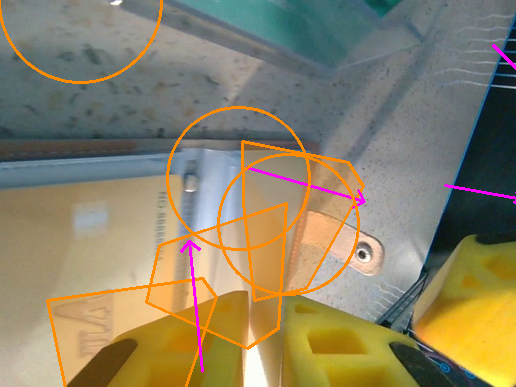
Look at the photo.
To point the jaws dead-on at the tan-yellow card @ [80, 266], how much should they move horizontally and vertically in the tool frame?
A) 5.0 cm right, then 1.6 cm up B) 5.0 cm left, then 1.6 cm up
B) 5.0 cm left, then 1.6 cm up
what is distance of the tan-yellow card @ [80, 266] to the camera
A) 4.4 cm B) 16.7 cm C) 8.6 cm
C) 8.6 cm
